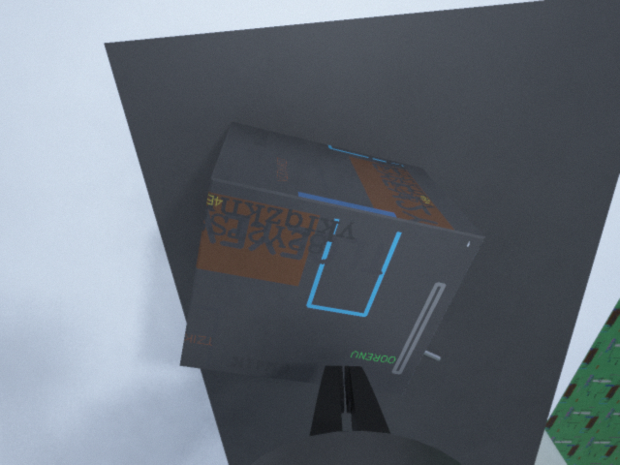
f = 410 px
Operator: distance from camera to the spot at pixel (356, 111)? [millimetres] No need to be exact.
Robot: 222
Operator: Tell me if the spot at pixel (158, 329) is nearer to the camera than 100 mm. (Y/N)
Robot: N
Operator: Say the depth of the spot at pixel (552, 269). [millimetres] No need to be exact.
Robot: 283
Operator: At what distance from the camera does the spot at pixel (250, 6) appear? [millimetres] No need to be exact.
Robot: 195
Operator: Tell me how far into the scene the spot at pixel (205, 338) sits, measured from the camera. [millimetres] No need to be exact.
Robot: 181
